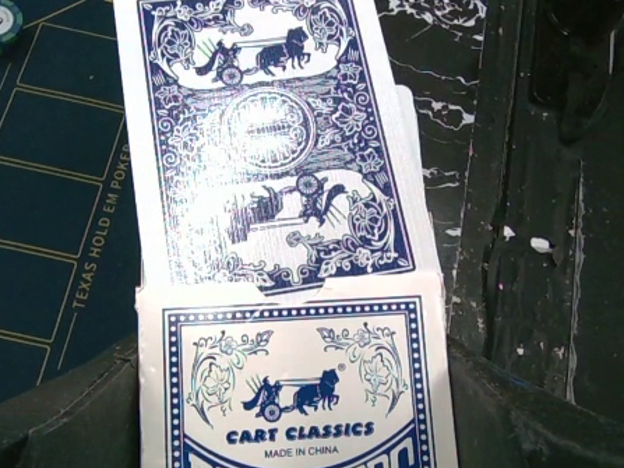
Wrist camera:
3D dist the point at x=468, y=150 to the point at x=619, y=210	5.5 inches.
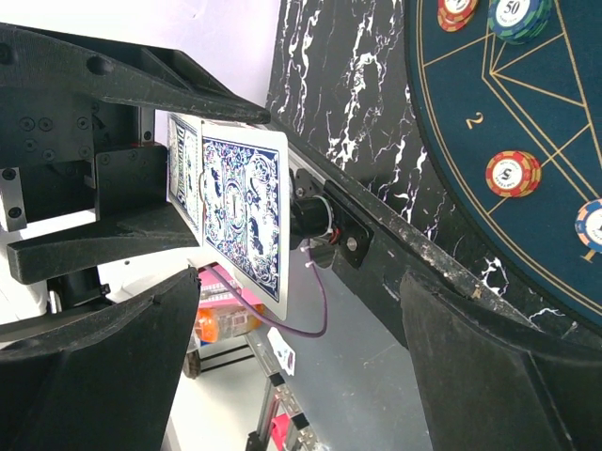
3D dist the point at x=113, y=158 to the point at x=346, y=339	19.1 inches.
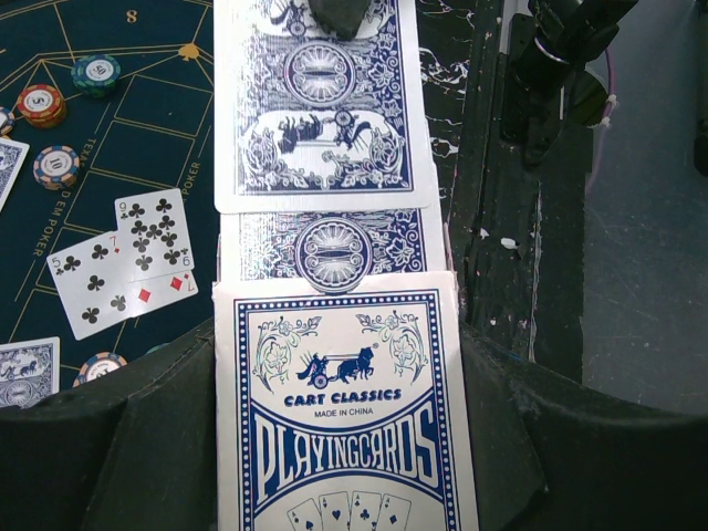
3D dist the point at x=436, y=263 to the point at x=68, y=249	15.9 inches.
